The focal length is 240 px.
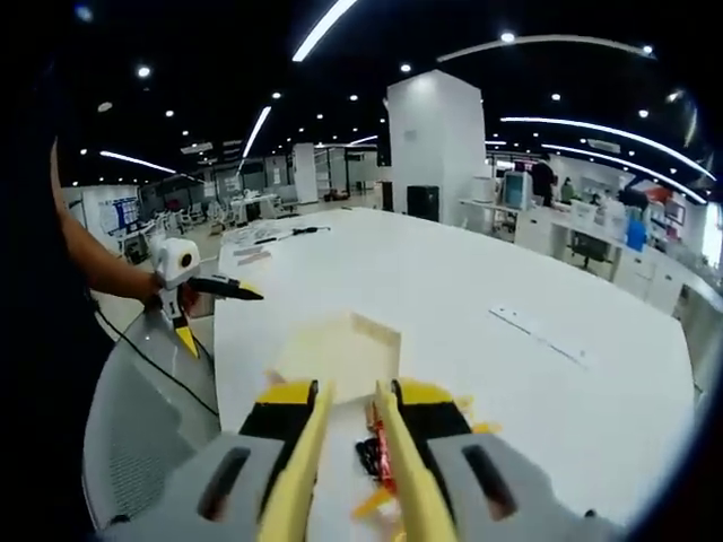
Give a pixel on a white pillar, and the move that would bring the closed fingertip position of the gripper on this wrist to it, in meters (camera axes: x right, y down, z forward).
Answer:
(435, 147), offset (0.983, -1.705, 2.444)

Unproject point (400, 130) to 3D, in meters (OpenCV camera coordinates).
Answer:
(0.633, -2.142, 2.945)

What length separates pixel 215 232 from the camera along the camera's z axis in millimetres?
4882

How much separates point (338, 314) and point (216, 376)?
0.970 feet

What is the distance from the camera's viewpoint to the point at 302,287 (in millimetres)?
665

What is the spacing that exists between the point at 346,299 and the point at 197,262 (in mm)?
360

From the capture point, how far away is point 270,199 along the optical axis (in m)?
5.215

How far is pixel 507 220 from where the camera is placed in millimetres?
3219

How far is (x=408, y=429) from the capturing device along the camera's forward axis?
67 millimetres

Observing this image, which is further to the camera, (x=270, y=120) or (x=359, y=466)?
(x=270, y=120)

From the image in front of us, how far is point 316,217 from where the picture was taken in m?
1.695

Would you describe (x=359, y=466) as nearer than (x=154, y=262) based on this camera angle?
Yes

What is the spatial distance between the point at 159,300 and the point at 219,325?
229 mm

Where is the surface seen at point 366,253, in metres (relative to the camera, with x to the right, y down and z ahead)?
(0.036, -0.090, 0.891)

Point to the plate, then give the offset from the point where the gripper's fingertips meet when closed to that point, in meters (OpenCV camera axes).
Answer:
[339, 350], offset (-0.042, 0.075, 0.284)

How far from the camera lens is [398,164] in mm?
3208

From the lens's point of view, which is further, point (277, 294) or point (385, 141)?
point (385, 141)

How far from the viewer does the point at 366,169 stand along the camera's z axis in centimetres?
596.6

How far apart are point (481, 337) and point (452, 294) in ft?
0.587
